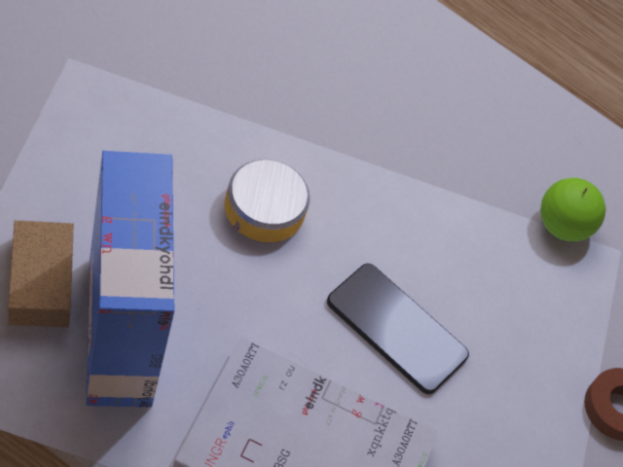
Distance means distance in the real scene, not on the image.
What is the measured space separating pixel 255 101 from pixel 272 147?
62mm

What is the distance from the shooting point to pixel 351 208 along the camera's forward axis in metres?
1.44

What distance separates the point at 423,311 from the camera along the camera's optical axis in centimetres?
138.1

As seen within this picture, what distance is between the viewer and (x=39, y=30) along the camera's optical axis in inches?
58.43

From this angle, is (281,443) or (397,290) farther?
(397,290)

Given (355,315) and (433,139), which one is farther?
(433,139)

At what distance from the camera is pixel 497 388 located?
136.1 centimetres

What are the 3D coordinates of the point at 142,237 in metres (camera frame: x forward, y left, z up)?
(1.150, 0.142, -0.004)

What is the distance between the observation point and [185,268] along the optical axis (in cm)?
136.3

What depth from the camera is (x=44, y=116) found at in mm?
1426

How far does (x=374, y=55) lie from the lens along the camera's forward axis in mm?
1559

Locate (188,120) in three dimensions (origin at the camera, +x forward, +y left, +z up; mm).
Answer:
(1460, 131, 121)

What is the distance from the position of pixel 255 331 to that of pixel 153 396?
13.5 centimetres

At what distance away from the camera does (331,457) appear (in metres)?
1.26

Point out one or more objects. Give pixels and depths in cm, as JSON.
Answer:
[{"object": "can", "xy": [267, 200], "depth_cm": 138.2}]

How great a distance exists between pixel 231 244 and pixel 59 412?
25.1 cm

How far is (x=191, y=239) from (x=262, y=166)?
10.5cm
